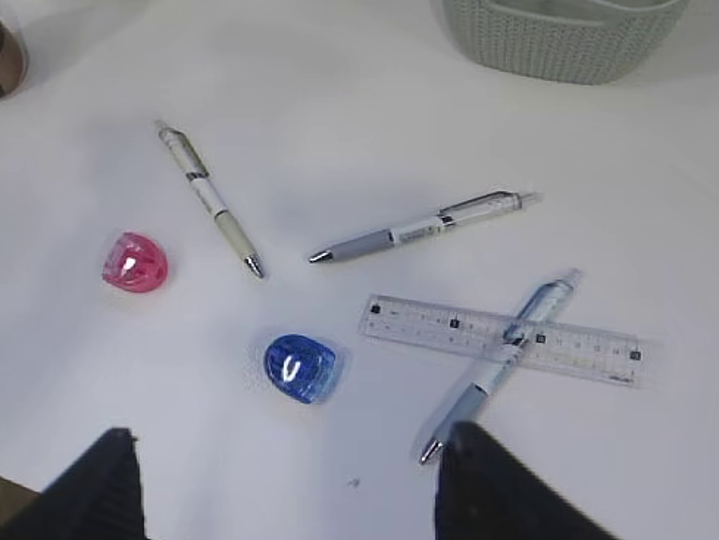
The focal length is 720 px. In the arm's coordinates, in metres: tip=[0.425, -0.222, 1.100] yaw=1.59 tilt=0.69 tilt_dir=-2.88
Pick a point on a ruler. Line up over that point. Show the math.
Ruler: pixel (597, 355)
Going straight down, the gripper lands at: (381, 463)
Error right in the picture: about 0.125 m
Error up in the picture: about 0.059 m
Picture right, in the arm's axes = (cos(yaw), sin(yaw)) = (cos(1.59), sin(1.59)) = (-0.019, 1.000)
Picture up, in the arm's axes = (-sin(yaw), cos(yaw)) = (-1.000, -0.019)
Move = error right * picture right + error up * picture up = 0.125 * (-0.019, 1.000) + 0.059 * (-1.000, -0.019) = (-0.061, 0.124) m
Goal = tip + move = (0.425, -0.222) + (-0.061, 0.124) = (0.364, -0.098) m
Distance to move = sqrt((-0.061)^2 + 0.124^2) = 0.138 m
Already lined up (within 0.02 m)? 0.138 >= 0.02, so no
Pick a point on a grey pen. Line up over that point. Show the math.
Grey pen: pixel (178, 144)
Going straight down, the gripper lands at: (381, 463)
Error right in the picture: about -0.135 m
Error up in the picture: about 0.224 m
Picture right, in the arm's axes = (cos(yaw), sin(yaw)) = (cos(1.59), sin(1.59)) = (-0.019, 1.000)
Picture up, in the arm's axes = (-sin(yaw), cos(yaw)) = (-1.000, -0.019)
Move = error right * picture right + error up * picture up = -0.135 * (-0.019, 1.000) + 0.224 * (-1.000, -0.019) = (-0.221, -0.139) m
Goal = tip + move = (0.425, -0.222) + (-0.221, -0.139) = (0.204, -0.361) m
Distance to move = sqrt((-0.221)^2 + (-0.139)^2) = 0.261 m
Already lined up (within 0.02 m)? 0.261 >= 0.02, so no
